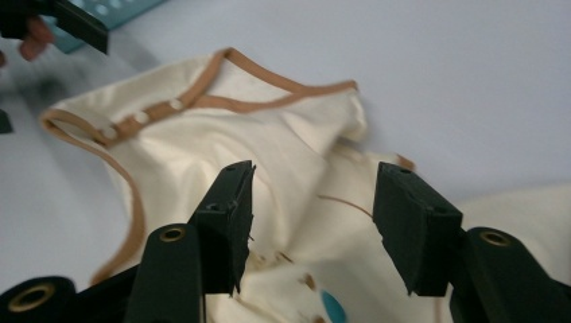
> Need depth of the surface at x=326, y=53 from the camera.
10.1 in.
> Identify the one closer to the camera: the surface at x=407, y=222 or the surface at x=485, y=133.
The surface at x=407, y=222.
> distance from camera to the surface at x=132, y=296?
2.0 in.
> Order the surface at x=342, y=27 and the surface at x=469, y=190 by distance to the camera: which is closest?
The surface at x=469, y=190.
